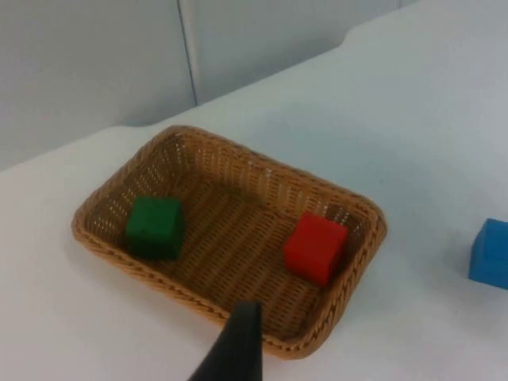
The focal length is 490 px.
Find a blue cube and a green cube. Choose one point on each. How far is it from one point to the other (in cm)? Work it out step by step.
Blue cube: at (489, 252), depth ≈ 48.7 cm
Green cube: at (155, 226), depth ≈ 50.0 cm
Difference in the image plane ≈ 33.5 cm
Depth difference = 50.0 - 48.7 = 1.3 cm
Distance = sqrt(difference in the image plane^2 + depth difference^2) = sqrt(33.5^2 + 1.3^2) = 33.5 cm
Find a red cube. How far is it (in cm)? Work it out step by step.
Location: (314, 248)
Opposite edges: (301, 276), (327, 220)
Apparent size = sqrt((327 - 301)^2 + (276 - 220)^2) = 62 px
Actual size ≈ 6.5 cm
Distance = focal length * actual size / apparent size = 490 * 6.5 / 62 = 51.4 cm
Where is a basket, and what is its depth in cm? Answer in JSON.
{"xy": [244, 200], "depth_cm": 58.5}
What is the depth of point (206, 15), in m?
0.66
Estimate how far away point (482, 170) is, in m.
0.62
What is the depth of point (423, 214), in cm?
57.8
